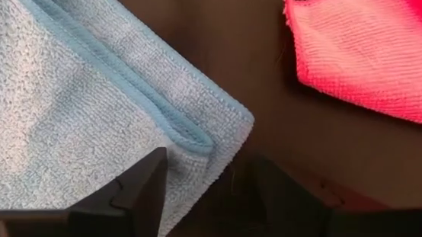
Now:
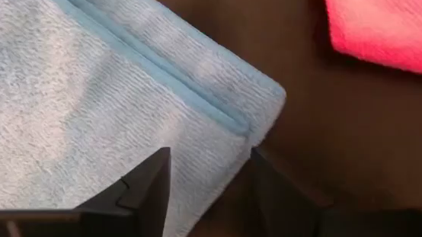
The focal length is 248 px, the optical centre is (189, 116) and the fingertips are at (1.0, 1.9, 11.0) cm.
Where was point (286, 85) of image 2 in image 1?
[254, 111]
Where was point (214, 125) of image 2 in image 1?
[183, 145]
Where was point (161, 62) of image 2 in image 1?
[135, 79]
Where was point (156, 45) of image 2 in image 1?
[132, 61]
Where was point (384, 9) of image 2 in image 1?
[342, 49]
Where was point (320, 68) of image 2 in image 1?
[285, 94]
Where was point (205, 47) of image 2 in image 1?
[180, 68]
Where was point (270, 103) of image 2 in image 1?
[239, 127]
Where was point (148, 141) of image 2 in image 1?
[117, 158]
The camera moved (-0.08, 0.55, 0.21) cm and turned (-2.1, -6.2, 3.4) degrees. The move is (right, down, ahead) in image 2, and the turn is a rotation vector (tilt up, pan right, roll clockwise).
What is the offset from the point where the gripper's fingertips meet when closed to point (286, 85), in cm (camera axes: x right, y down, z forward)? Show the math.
In image 1: (254, 111)
Lens distortion: small
With the camera's turn undone = (254, 111) rotated by (2.1, 6.2, -3.4) degrees = (283, 97)
Shift in y = 97 - 85 = 12 px
Pixels from centre = 97 - 116 = -19 px
Depth = (focal length * move down - pixels from centre * move ahead) / shift = (248 * 0.55 - (-19) * 0.21) / 12 = (136.4 - (-3.99)) / 12 = 140.39 / 12 = 11.7 cm
Right of the camera = (x - centre x) * depth / focal length = (286 - 189) * 11.7 / 248 = 4.6 cm
Down from the camera = (y - centre y) * depth / focal length = (85 - 116) * 11.7 / 248 = -1.5 cm
From the fingertips = (right, down, depth) - fingertips = (4.6, -1.5, 11.7) - (1.0, 1.9, 11.0) = (3.6, -3.4, 0.7) cm
If I closed now, would that point be between the fingertips? no
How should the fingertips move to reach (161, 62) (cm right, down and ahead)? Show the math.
In image 1: (135, 79)
Lens distortion: small
With the camera's turn undone = (135, 79) rotated by (2.1, 6.2, -3.4) degrees = (160, 73)
Shift in y = 73 - 62 = 11 px
Pixels from centre = 73 - 116 = -43 px
Depth = (focal length * move down - pixels from centre * move ahead) / shift = (248 * 0.55 - (-43) * 0.21) / 11 = (136.4 - (-9.03)) / 11 = 145.43 / 11 = 13.2 cm
Right of the camera = (x - centre x) * depth / focal length = (161 - 189) * 13.2 / 248 = -1.5 cm
Down from the camera = (y - centre y) * depth / focal length = (62 - 116) * 13.2 / 248 = -2.9 cm
From the fingertips = (right, down, depth) - fingertips = (-1.5, -2.9, 13.2) - (1.0, 1.9, 11.0) = (-2.5, -4.8, 2.2) cm
If I closed now, would that point be between the fingertips? no
